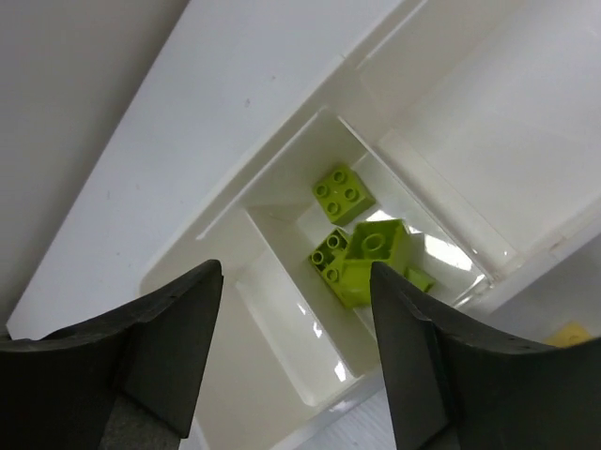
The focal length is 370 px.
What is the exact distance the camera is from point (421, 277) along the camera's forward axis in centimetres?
21.8

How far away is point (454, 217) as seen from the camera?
0.243 m

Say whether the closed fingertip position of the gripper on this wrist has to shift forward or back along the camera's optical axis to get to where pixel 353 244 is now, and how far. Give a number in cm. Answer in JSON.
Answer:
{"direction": "forward", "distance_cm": 8.9}

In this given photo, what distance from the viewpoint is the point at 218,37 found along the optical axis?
37.6 cm

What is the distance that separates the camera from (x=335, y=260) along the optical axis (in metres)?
0.252

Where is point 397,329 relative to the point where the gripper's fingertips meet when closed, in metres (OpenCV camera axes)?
(0.031, 0.011, -0.046)

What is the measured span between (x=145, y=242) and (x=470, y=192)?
0.312 meters

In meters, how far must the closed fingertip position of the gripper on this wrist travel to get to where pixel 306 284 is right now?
0.085

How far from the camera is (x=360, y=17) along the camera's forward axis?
30.3 centimetres

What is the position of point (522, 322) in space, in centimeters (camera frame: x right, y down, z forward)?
(12.9, 6.0, 22.0)

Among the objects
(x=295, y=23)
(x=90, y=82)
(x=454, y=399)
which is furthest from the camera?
(x=90, y=82)

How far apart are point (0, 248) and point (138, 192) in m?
0.207

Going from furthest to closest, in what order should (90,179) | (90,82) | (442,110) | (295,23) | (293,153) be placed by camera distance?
1. (90,179)
2. (90,82)
3. (295,23)
4. (442,110)
5. (293,153)

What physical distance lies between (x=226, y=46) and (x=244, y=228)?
21.2 centimetres

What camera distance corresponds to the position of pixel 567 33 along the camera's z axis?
0.230 metres

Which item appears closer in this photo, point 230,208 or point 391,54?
point 391,54

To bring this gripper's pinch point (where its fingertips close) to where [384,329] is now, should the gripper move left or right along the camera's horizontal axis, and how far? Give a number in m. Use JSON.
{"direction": "right", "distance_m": 0.031}

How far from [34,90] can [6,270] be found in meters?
0.240

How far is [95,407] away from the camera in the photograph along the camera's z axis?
6.4 cm

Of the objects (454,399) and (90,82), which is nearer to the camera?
(454,399)

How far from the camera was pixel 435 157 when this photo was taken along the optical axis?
256mm

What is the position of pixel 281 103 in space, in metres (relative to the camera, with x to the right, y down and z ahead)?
(-0.024, -0.105, 0.327)

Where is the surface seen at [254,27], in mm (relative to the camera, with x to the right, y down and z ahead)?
(-53, -190, 356)

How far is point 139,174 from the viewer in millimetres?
400

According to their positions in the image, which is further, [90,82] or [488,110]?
[90,82]

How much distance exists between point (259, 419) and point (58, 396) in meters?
0.209

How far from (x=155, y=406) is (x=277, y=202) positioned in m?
0.187
